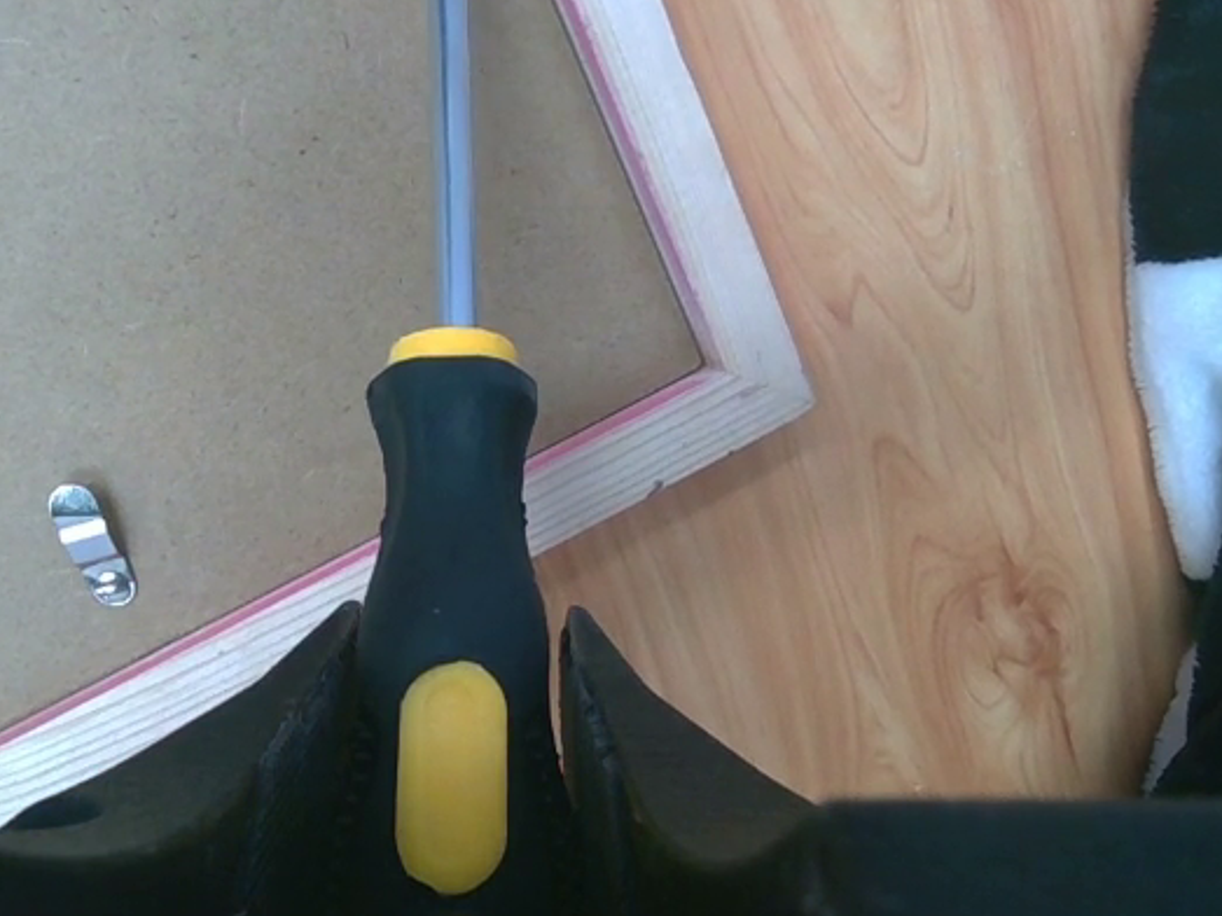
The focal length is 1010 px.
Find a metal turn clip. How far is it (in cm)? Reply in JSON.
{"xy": [78, 508], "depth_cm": 16.9}
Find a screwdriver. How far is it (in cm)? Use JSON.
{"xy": [468, 840], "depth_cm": 10.2}
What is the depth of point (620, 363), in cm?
18.7
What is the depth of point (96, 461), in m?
0.170
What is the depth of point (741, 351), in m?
0.182
